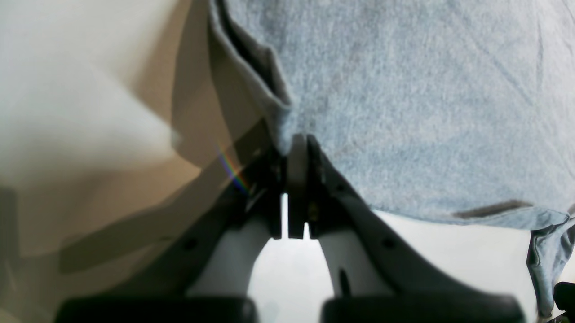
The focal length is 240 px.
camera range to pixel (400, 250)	6.2 cm
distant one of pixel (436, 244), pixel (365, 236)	Pixel (436, 244)
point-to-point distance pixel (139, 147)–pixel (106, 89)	2.6 cm
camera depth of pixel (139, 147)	10.5 cm
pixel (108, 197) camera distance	10.2 cm
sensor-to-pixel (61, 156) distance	9.4 cm
